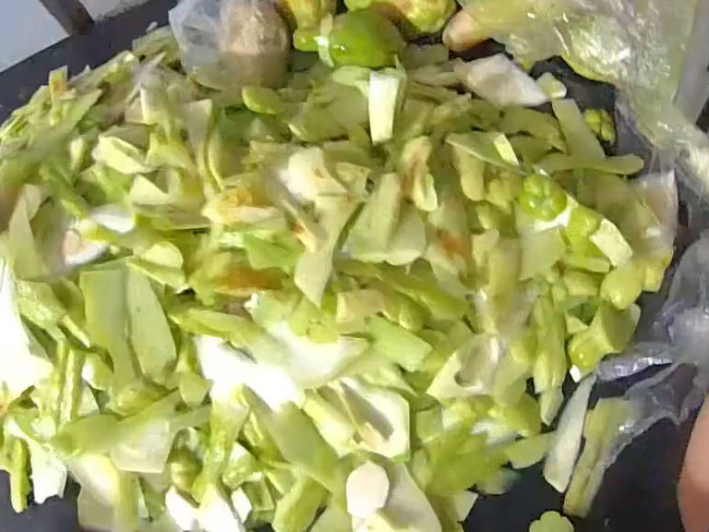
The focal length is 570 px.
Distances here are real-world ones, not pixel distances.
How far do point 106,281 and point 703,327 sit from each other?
41.4cm

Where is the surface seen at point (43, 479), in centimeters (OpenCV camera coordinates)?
(-26.5, 18.2, 40.6)

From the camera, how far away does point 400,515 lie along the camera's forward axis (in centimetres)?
35.6

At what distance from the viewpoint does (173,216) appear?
14.98 inches

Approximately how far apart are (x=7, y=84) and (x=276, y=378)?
22.35 inches

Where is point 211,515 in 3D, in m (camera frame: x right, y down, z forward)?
(-0.103, 0.182, 0.377)

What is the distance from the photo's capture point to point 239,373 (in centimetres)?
38.1

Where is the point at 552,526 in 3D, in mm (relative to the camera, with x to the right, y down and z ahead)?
(137, 178, 342)

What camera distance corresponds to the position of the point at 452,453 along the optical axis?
378 mm

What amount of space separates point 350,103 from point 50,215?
25.9 centimetres

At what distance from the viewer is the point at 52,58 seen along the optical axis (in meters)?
0.632

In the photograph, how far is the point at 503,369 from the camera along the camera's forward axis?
379 millimetres

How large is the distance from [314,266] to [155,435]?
6.49 inches

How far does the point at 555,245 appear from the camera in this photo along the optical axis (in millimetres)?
402

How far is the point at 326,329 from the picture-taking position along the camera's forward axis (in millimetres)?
370

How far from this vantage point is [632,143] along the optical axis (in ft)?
1.502
